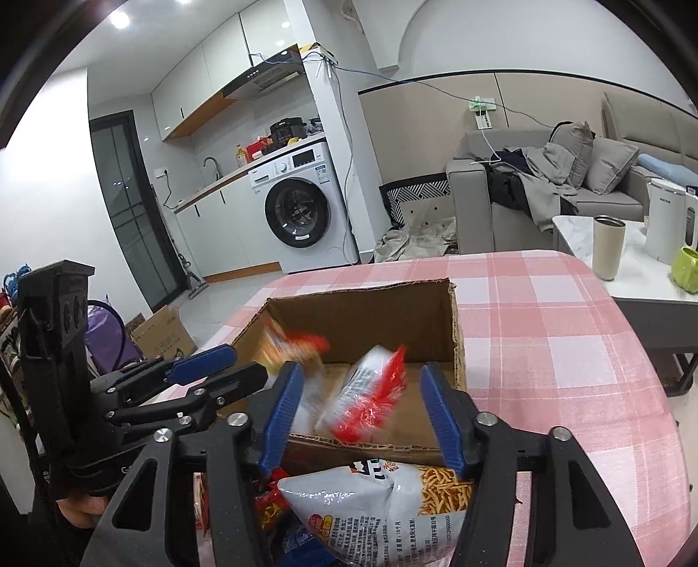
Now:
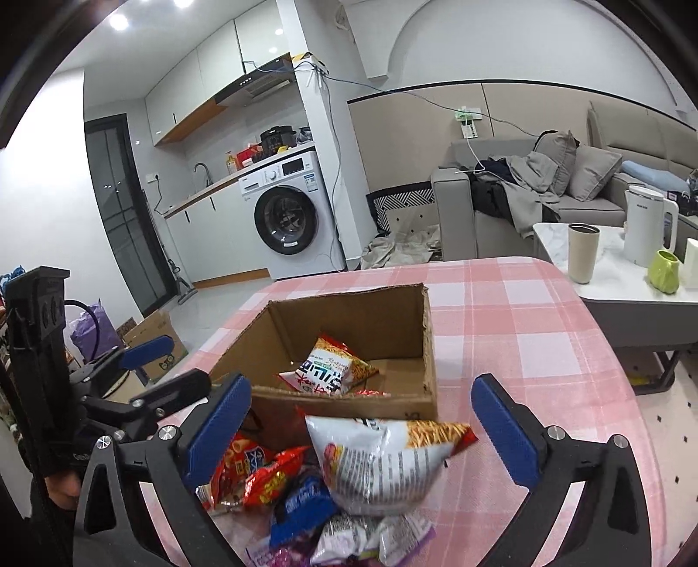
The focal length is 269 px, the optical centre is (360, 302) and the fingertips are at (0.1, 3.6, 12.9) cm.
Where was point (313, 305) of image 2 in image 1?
[318, 303]
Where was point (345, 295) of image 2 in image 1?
[356, 291]
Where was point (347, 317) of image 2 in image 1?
[362, 316]
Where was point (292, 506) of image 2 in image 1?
[289, 546]
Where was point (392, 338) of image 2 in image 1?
[413, 341]
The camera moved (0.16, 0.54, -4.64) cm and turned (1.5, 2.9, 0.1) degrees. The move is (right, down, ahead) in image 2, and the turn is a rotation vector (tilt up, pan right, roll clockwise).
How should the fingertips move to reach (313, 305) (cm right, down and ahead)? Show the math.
In image 1: (318, 303)
Lens distortion: small
With the camera's turn undone = (318, 303) rotated by (-1.5, -2.9, -0.1) degrees = (304, 310)
Disparity in x = 304 − 313 = -9 px, too small to triangulate
Estimated depth ≈ 35.2 cm
Right of the camera = (x − centre x) × depth / focal length = (313 − 360) × 35.2 / 269 = -6.2 cm
Down from the camera = (y − centre y) × depth / focal length = (305 − 302) × 35.2 / 269 = 0.4 cm
Offset = (right, down, depth) − fingertips = (-6.2, 0.4, 35.2) − (0.1, 3.6, 12.9) = (-6.3, -3.2, 22.3) cm
If I closed now, would that point be between the fingertips? no
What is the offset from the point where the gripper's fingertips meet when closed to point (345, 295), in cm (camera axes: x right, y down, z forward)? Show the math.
In image 1: (356, 291)
Lens distortion: small
With the camera's turn undone = (356, 291) rotated by (-1.5, -2.9, -0.1) degrees = (342, 298)
Disparity in x = 342 − 345 = -3 px, too small to triangulate
Estimated depth ≈ 33.0 cm
Right of the camera = (x − centre x) × depth / focal length = (345 − 360) × 33.0 / 269 = -1.8 cm
Down from the camera = (y − centre y) × depth / focal length = (295 − 302) × 33.0 / 269 = -0.9 cm
Offset = (right, down, depth) − fingertips = (-1.8, -0.9, 33.0) − (0.1, 3.6, 12.9) = (-1.9, -4.5, 20.1) cm
If I closed now, would that point be between the fingertips? no
